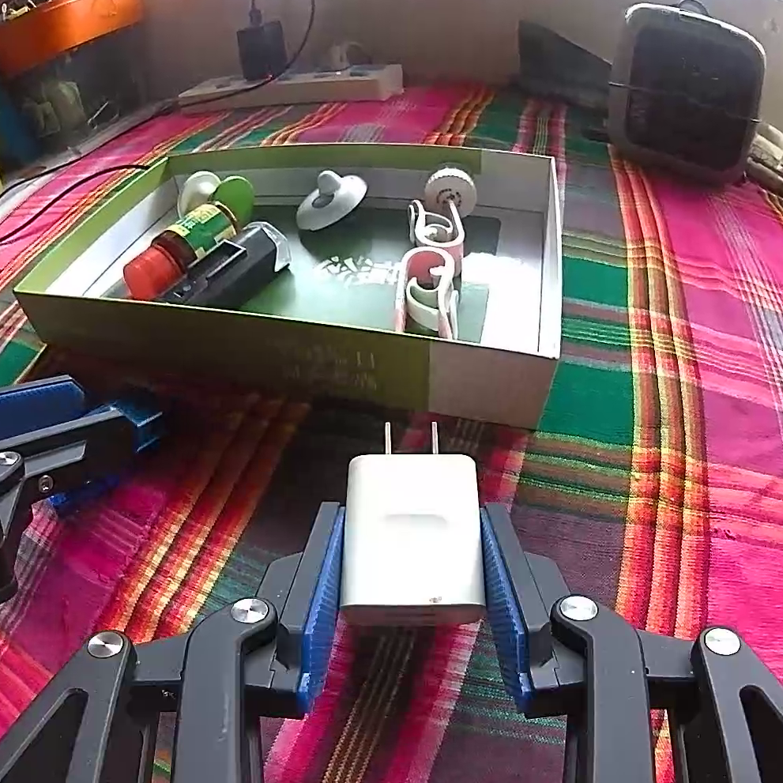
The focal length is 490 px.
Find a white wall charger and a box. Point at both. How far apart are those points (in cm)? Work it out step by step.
White wall charger: pixel (411, 545), depth ≈ 10.5 cm
Box: pixel (332, 355), depth ≈ 15.4 cm
Gap across the image ≈ 5.2 cm
Depth gap = 15.4 − 10.5 = 4.9 cm
Straight-line distance = √(gap across the image² + depth gap²) = √(5.2² + 4.9²) = 7.1 cm
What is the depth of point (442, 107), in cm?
40.0
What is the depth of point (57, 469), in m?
0.104
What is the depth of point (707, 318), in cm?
19.6
